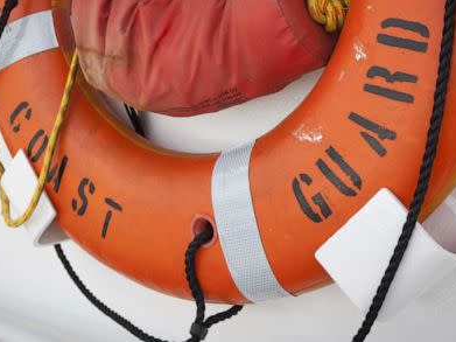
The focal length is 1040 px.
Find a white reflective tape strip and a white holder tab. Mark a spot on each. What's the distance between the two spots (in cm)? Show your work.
White reflective tape strip: pixel (241, 227), depth ~ 111.5 cm
White holder tab: pixel (378, 244), depth ~ 104.2 cm
Difference across the image ~ 13.5 cm
Depth difference = 111.5 - 104.2 = 7.3 cm
Total distance = sqrt(difference across the image**2 + depth difference**2) = sqrt(13.5**2 + 7.3**2) = 15.3 cm
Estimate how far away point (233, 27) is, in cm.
108.2
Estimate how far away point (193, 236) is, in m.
1.140
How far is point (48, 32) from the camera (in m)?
1.270
